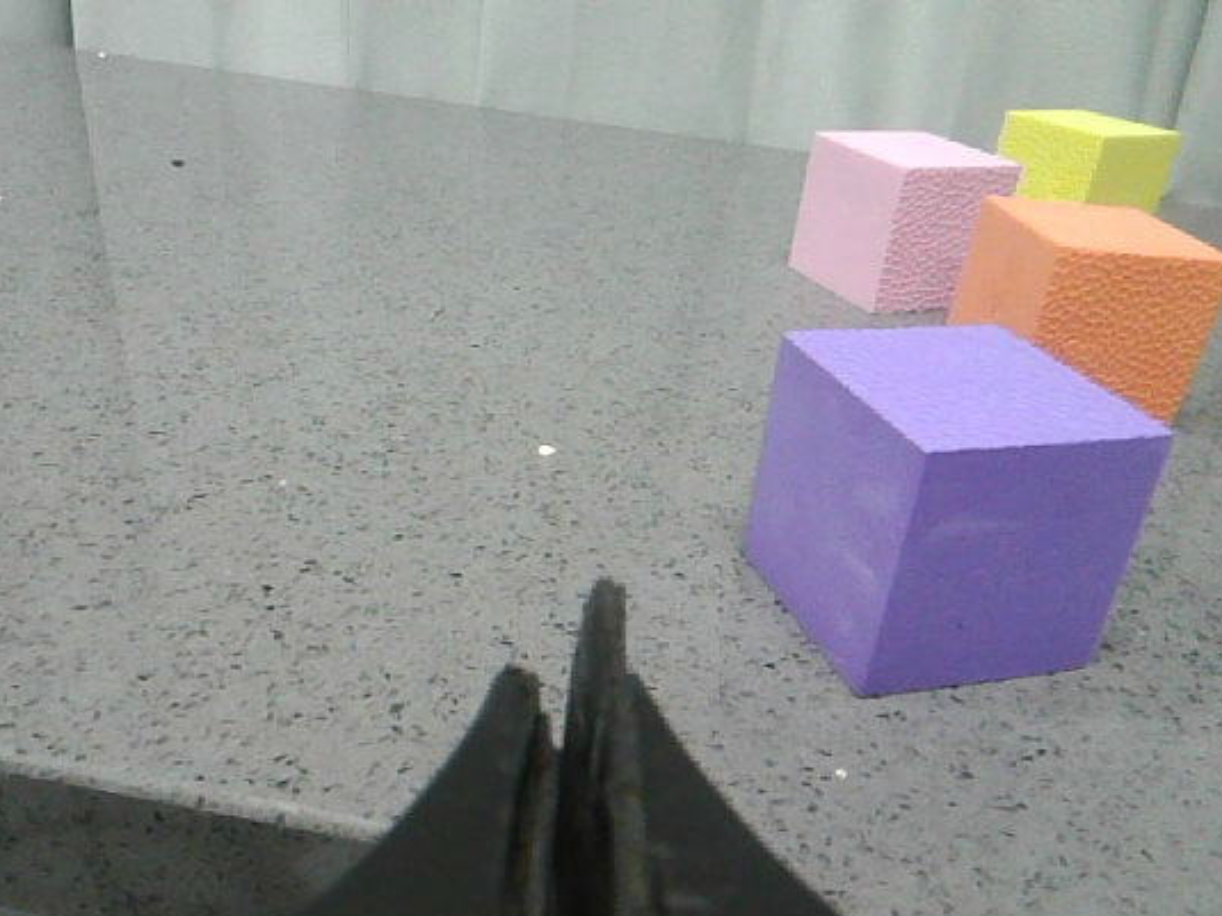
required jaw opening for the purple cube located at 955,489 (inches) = 3.2
